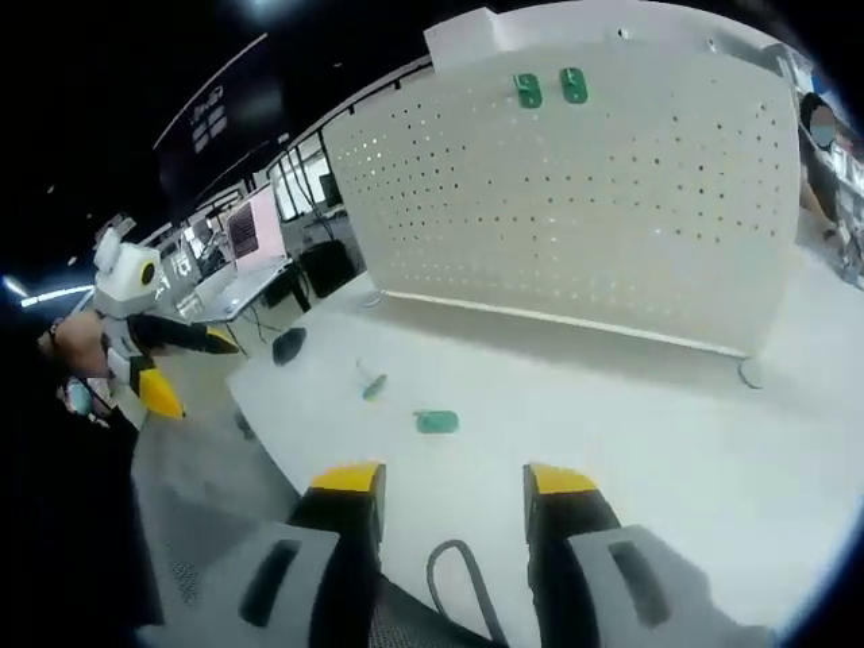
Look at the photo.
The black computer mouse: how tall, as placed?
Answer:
0.025 meters
